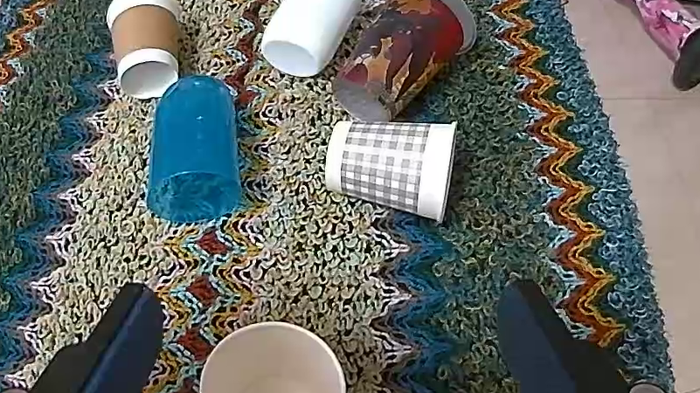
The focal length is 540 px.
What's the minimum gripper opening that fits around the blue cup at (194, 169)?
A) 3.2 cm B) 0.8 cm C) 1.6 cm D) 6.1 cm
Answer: D)
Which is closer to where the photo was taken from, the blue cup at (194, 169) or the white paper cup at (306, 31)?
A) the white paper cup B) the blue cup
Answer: B)
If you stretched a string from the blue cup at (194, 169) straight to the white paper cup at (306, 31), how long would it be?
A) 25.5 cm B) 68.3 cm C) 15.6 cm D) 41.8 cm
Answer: C)
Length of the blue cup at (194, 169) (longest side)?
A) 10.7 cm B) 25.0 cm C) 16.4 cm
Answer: A)
